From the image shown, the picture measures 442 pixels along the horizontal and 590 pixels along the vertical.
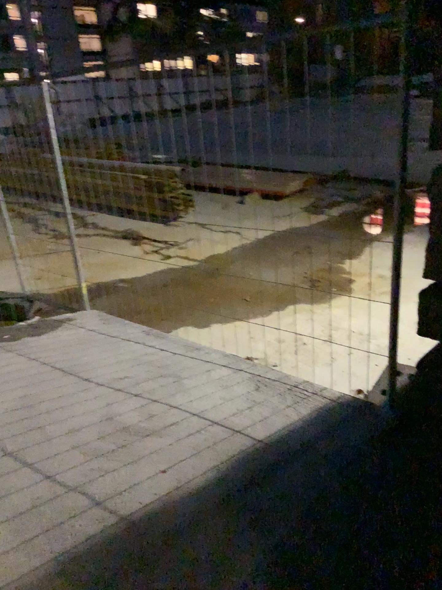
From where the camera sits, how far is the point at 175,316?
4168 millimetres

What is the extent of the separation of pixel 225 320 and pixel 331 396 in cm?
158

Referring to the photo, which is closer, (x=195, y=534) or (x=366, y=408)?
(x=195, y=534)

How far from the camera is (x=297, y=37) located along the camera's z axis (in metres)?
2.09

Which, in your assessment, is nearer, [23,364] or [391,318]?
[391,318]

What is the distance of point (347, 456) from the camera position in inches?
80.0

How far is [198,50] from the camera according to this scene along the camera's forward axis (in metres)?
2.43

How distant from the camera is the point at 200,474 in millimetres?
2027

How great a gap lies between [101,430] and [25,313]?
2.03m

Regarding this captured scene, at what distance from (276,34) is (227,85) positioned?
35 centimetres

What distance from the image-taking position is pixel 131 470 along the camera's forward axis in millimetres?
2102

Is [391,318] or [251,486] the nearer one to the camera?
[251,486]

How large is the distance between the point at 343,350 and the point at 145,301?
6.50 ft

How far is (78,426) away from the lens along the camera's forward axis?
2.45m

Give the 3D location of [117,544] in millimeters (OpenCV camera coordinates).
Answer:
(-367, 913, 1749)

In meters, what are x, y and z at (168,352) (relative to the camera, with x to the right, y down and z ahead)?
(-0.32, 0.40, 3.06)

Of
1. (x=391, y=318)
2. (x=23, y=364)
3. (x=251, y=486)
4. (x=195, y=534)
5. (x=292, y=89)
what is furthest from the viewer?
(x=23, y=364)

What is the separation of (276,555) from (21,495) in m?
1.10

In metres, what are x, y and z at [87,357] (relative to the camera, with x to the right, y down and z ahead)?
(-0.85, 0.44, 3.14)

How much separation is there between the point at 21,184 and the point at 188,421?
257cm

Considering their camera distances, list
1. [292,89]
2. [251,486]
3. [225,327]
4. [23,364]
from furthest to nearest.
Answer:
[225,327]
[23,364]
[292,89]
[251,486]

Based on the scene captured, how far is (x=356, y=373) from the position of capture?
3090 millimetres

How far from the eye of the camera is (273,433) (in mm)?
2219
